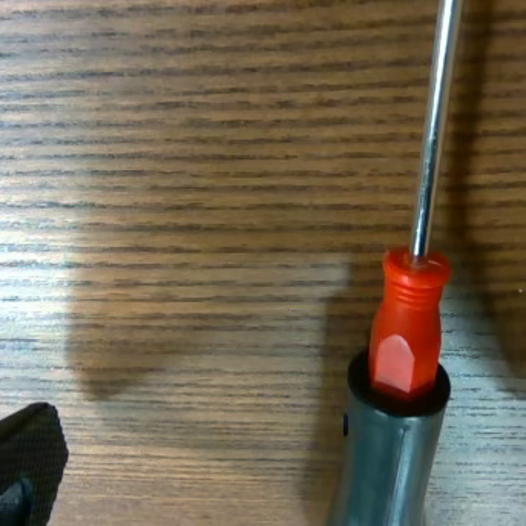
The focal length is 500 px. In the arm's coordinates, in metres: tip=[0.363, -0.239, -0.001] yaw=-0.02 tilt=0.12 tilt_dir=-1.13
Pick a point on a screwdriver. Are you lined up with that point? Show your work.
Screwdriver: at (396, 373)
Spot straight below the gripper: (302, 394)
Gap right in the image: about 0.015 m
Gap up in the image: about 0.020 m
Image right, in the arm's axes = (cos(yaw), sin(yaw)) = (cos(-0.02), sin(-0.02)) = (1.000, -0.020)
Image up, in the arm's axes = (-sin(yaw), cos(yaw)) = (0.020, 1.000)
Move = gap right * image right + gap up * image up = 0.015 * (1.000, -0.020) + 0.020 * (0.020, 1.000) = (0.015, 0.020) m
New position = tip + move = (0.363, -0.239) + (0.015, 0.020) = (0.378, -0.219) m
Distance to move = sqrt(0.015^2 + 0.020^2) = 0.025 m
Lined up (within 0.02 m)? 0.025 >= 0.02, so no
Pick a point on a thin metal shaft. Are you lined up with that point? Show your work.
Thin metal shaft: at (434, 128)
Spot straight below the gripper: (302, 394)
Gap right in the image: about 0.019 m
Gap up in the image: about 0.057 m
Image right, in the arm's axes = (cos(yaw), sin(yaw)) = (cos(-0.02), sin(-0.02)) = (1.000, -0.020)
Image up, in the arm's axes = (-sin(yaw), cos(yaw)) = (0.020, 1.000)
Move = gap right * image right + gap up * image up = 0.019 * (1.000, -0.020) + 0.057 * (0.020, 1.000) = (0.020, 0.057) m
New position = tip + move = (0.363, -0.239) + (0.020, 0.057) = (0.383, -0.182) m
Distance to move = sqrt(0.020^2 + 0.057^2) = 0.060 m
Lined up (within 0.02 m)? 0.060 >= 0.02, so no
